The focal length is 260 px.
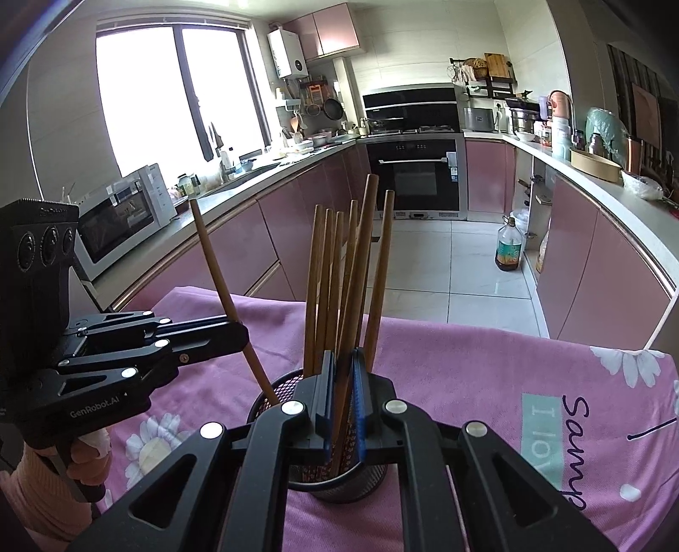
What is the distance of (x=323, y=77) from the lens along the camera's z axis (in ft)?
6.338

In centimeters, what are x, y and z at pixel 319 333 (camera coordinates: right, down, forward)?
(-1.2, 2.2, 14.3)

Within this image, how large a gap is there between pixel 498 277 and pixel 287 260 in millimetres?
1232

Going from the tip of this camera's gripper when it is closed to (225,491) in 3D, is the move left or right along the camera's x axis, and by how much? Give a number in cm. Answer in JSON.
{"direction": "left", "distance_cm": 3.2}

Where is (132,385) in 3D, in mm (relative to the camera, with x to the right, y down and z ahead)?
(-78, 34, 70)

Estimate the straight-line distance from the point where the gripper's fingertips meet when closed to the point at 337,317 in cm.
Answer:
2.7

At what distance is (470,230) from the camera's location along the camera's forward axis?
1.880 meters

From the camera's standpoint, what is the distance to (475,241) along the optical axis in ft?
5.689

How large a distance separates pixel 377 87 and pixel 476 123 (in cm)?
104.4

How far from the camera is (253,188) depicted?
3.105 feet

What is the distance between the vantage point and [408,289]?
4.894 ft

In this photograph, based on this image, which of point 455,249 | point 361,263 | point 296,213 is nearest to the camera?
point 361,263

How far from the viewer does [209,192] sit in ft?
4.042

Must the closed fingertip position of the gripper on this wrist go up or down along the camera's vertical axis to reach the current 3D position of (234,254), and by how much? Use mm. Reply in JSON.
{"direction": "up", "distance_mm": 182}

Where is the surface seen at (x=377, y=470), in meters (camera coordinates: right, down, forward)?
(0.027, 0.129, 0.157)

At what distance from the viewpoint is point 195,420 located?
0.246 m

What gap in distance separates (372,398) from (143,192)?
93.8 centimetres

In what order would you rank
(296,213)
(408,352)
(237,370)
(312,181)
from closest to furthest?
(408,352) < (237,370) < (296,213) < (312,181)

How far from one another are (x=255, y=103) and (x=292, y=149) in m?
0.663

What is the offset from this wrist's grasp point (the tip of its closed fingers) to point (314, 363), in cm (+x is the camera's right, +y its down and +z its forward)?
(-1.6, 0.3, 1.7)

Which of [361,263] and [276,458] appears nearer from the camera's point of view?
[276,458]

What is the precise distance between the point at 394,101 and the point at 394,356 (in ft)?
8.095

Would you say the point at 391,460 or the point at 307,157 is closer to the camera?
the point at 391,460

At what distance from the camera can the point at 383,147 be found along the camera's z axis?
6.087ft

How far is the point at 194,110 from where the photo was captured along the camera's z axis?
1165 millimetres

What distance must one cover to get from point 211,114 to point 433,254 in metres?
1.856

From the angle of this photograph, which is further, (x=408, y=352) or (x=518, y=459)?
(x=408, y=352)
